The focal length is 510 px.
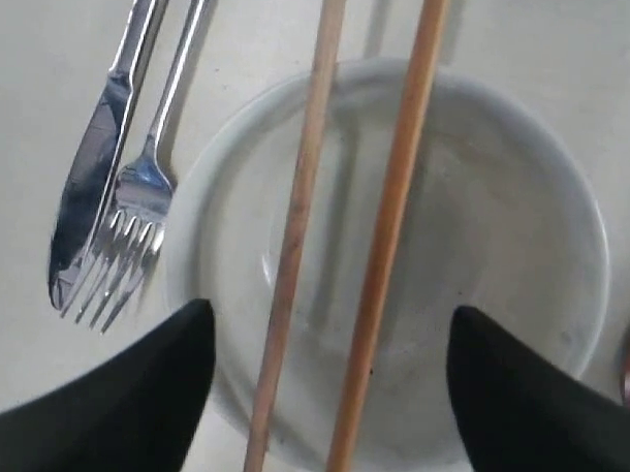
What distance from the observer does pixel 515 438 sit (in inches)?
3.35

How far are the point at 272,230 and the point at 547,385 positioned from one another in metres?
0.125

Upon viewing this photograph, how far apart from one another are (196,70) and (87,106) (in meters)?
0.046

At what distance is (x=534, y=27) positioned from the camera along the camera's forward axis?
176mm

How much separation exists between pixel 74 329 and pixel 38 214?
51mm

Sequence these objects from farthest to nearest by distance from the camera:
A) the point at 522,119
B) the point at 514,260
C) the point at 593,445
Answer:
the point at 514,260 > the point at 522,119 > the point at 593,445

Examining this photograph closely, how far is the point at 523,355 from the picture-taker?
9.4 cm

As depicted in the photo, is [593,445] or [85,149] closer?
[593,445]

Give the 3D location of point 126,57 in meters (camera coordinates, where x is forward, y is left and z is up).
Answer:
(0.193, 0.072, 0.068)

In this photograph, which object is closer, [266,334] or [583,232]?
[583,232]

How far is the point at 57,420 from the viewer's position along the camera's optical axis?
0.221ft

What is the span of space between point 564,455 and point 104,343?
0.644 ft

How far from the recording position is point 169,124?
19.7cm

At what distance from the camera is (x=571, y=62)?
6.99 inches

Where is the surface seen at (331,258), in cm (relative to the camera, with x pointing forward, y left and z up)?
(19.9, -0.6, -0.9)

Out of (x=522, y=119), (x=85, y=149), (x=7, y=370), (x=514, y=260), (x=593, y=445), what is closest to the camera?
(x=593, y=445)

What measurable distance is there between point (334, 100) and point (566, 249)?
8.5 cm

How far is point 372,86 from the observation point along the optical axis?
0.145m

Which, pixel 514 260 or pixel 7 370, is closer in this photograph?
pixel 514 260

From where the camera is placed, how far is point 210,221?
16.3 centimetres

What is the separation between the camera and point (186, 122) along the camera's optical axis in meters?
0.196

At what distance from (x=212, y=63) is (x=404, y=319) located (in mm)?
123

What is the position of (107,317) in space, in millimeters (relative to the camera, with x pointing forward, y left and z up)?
(218, 87, -34)
